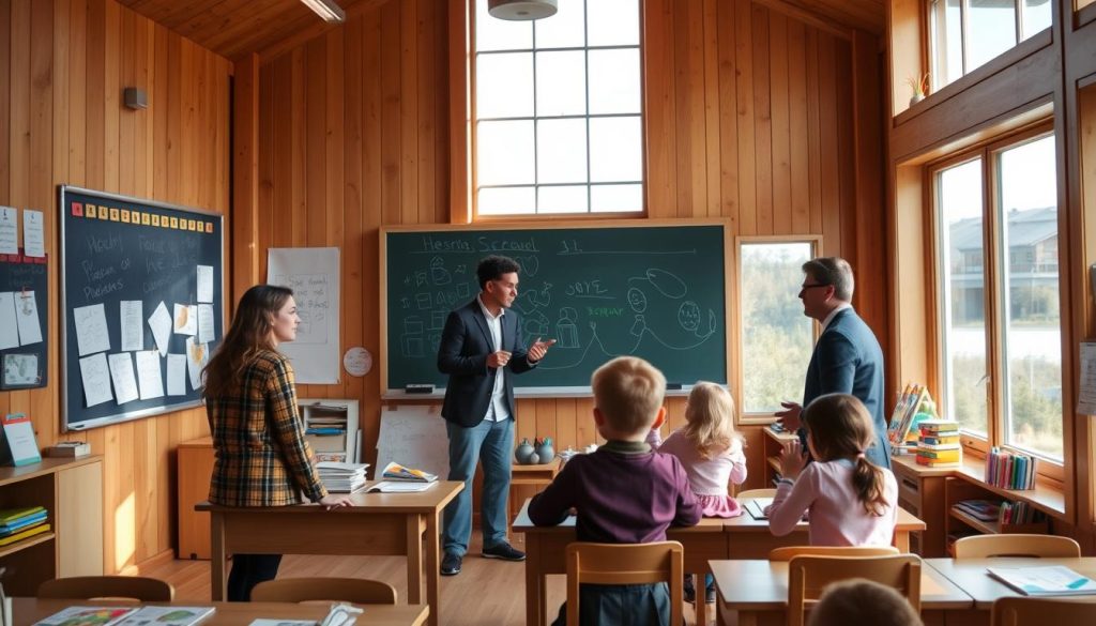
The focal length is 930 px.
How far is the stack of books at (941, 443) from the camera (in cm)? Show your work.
Edges: (915, 451), (962, 451)
True span ~ 23.5 cm
Span in pixels = 962 - 915 = 47 px
Distance from the camera = focal length * true span / span in pixels = 930 * 23.5 / 47 = 465.0 cm
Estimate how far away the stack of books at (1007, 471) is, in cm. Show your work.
Edges: (985, 468), (1036, 468)
True span ~ 22.3 cm
Span in pixels = 1036 - 985 = 51 px
Distance from the camera = focal length * true span / span in pixels = 930 * 22.3 / 51 = 406.6 cm
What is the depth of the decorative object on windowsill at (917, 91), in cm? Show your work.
Edges: (926, 73), (909, 106)
True span ~ 20.9 cm
Span in pixels = sqrt((926 - 909)**2 + (106 - 73)**2) = 37 px
Distance from the camera = focal length * true span / span in pixels = 930 * 20.9 / 37 = 525.3 cm
